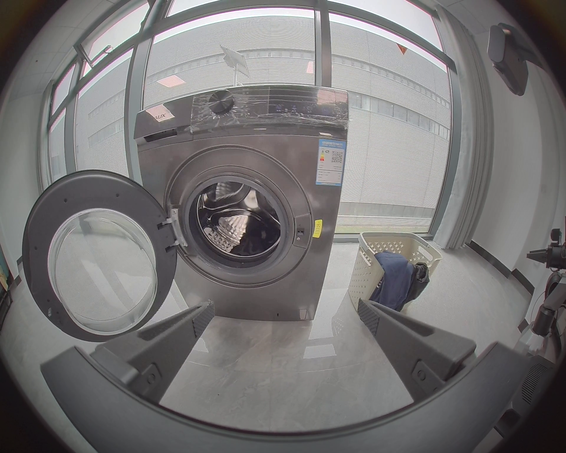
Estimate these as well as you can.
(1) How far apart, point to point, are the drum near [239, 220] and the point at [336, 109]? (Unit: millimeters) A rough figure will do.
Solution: ~604 mm
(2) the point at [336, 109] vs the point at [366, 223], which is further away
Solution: The point at [366, 223] is further away.
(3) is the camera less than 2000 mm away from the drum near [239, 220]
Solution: yep
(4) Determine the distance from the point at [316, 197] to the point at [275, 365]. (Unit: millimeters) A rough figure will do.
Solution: Best guess: 604 mm.
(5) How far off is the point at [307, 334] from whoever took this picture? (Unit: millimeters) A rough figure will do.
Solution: Roughly 564 mm from the viewpoint.
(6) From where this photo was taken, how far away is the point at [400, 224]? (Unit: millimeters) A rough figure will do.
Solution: 1320 mm or so.
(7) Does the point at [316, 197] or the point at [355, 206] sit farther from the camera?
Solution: It's the point at [355, 206].
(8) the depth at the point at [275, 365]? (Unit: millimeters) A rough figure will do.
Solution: Approximately 442 mm.
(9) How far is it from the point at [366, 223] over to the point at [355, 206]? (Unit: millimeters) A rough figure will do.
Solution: Close to 221 mm.
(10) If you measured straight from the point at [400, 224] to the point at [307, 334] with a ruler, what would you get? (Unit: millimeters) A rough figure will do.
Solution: Approximately 1415 mm.
